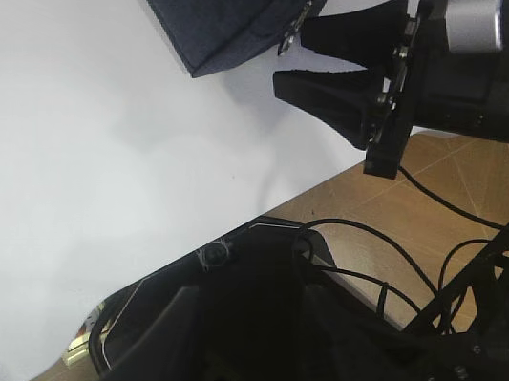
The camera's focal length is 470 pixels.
left or right of the gripper, the bag at (220, 25)? Return JSON. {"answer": "left"}
In the direction the gripper is pointing, how far off is the bag at (220, 25)? I need it in millimetres. Return JSON. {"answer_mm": 215}
Wrist camera view: which way, up or down, to aim the gripper at the bag at (220, 25)? Return JSON. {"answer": "up"}
